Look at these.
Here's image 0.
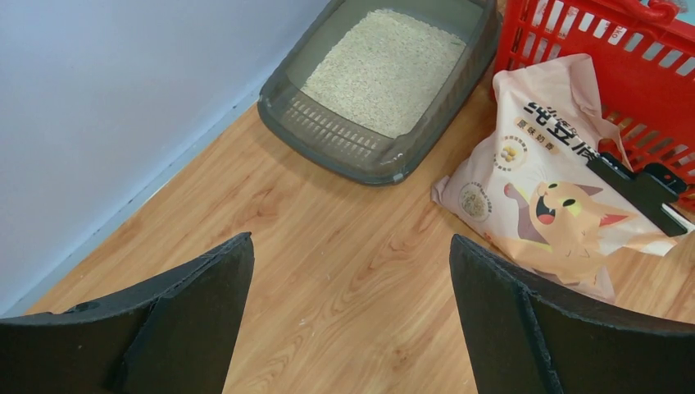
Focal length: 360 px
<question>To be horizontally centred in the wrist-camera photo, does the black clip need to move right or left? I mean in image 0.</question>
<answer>left</answer>
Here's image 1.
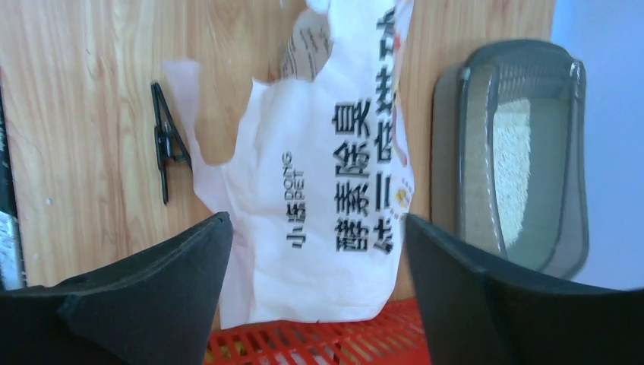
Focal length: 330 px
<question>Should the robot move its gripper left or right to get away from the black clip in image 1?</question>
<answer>right</answer>
